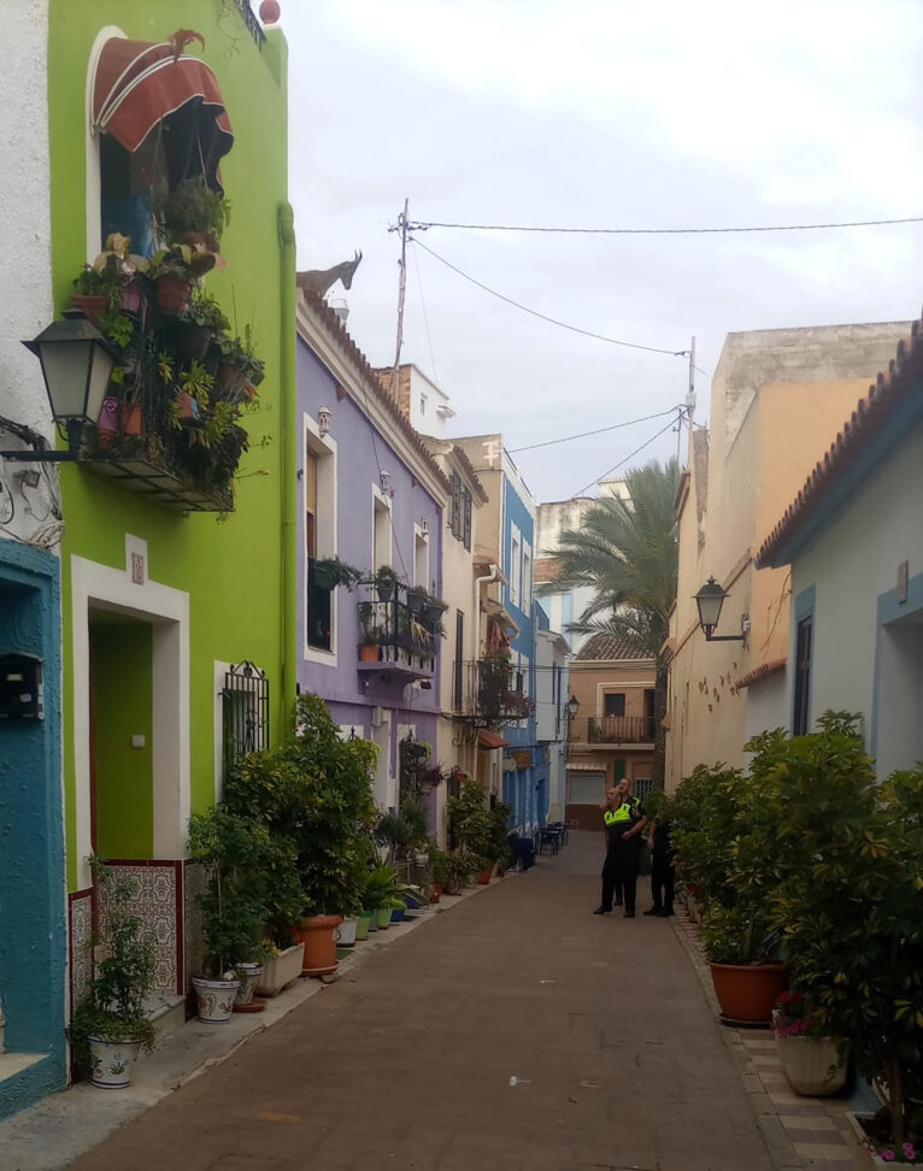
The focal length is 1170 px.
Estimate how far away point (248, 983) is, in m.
7.98
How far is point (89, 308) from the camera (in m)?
6.11
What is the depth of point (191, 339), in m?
6.97
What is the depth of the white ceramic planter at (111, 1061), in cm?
605.1
